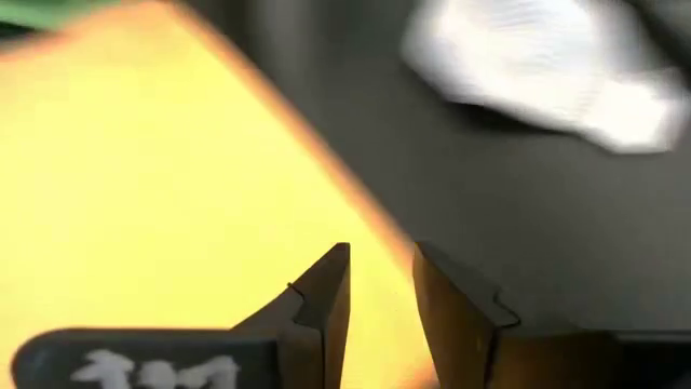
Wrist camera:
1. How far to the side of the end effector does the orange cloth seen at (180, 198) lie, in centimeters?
Estimate: 10.2 cm to the left.
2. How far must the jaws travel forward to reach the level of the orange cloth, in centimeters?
The orange cloth: 8.2 cm.
